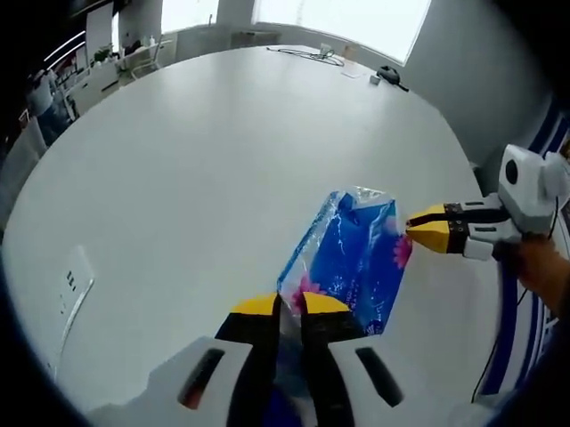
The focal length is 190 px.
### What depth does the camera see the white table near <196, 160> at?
Around 20.0 centimetres.

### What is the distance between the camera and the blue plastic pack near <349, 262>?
Around 13.9 centimetres.

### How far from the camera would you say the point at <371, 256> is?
Around 14.2 centimetres.

